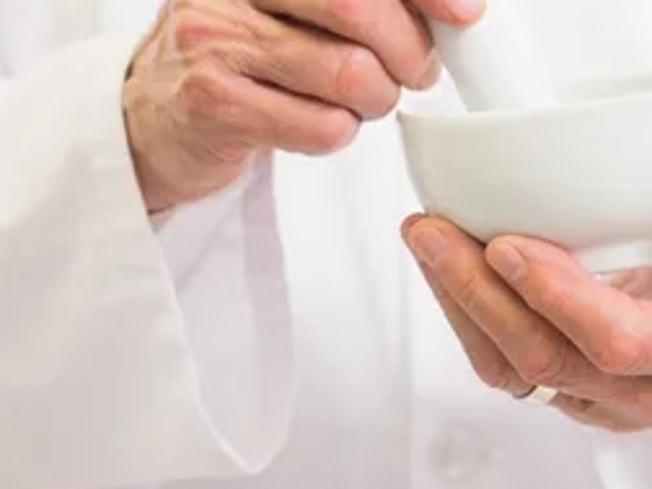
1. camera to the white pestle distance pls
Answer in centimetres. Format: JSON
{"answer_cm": 88.0}
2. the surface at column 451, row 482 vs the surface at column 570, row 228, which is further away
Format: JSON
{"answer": "surface at column 451, row 482"}
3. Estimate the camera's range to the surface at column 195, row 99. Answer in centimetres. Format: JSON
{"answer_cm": 88.8}
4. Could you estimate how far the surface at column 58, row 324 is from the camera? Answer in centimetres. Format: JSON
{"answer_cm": 99.0}
